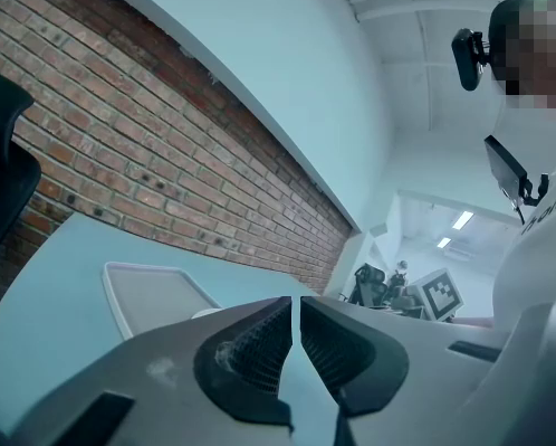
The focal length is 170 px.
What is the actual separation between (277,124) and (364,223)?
1.575 m

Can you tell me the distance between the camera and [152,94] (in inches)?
17.12

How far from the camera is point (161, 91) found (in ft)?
1.473

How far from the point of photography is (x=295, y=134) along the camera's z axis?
756mm

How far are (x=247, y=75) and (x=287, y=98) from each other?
21.9 cm

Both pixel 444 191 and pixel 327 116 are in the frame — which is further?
pixel 444 191

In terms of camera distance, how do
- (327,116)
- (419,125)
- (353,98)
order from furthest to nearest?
(419,125) → (353,98) → (327,116)

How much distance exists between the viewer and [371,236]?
1940mm

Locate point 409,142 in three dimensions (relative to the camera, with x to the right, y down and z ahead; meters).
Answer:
(1.794, -1.110, 1.795)

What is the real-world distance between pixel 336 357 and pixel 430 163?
2.544 metres

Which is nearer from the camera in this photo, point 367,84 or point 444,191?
point 367,84

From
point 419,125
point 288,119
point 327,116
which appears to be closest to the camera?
point 288,119

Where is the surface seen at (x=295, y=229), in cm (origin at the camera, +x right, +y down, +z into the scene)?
(12.2, 4.8, 118.8)

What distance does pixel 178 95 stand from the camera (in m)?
0.493

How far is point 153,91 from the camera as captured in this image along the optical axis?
432 millimetres

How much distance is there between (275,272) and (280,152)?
0.769 meters

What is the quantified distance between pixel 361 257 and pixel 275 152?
5.442 feet

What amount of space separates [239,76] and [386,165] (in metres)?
2.128

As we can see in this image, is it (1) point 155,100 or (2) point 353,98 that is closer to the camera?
(1) point 155,100

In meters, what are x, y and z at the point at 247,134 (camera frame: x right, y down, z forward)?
(-0.150, -0.414, 0.737)

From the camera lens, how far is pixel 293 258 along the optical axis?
4.175 feet

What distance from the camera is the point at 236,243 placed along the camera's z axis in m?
0.881

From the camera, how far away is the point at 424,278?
0.186 metres
